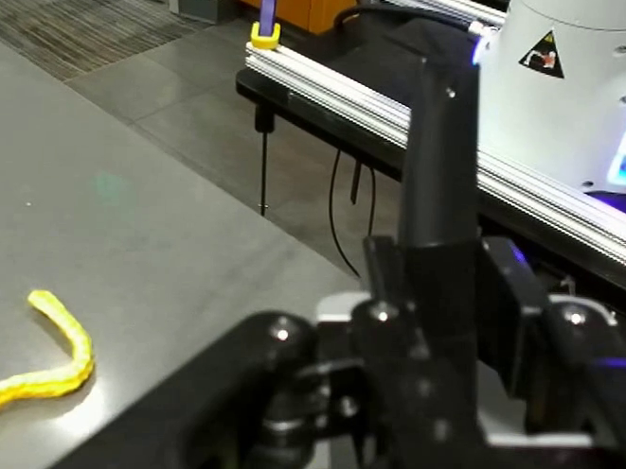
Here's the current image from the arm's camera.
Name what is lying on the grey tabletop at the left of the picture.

a yellow rope-like strand

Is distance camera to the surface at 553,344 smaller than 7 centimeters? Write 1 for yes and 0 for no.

0

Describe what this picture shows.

A blurry black robot gripper is in front of a grey table with a curved yellow strand on it, with a white machine bearing a warning triangle on a black, metal-edged stand behind.

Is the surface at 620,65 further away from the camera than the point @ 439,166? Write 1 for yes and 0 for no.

1

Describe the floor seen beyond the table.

grey tiles with a striped, carpet-like area

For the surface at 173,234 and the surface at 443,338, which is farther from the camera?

surface at 173,234

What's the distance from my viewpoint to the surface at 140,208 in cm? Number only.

42.8

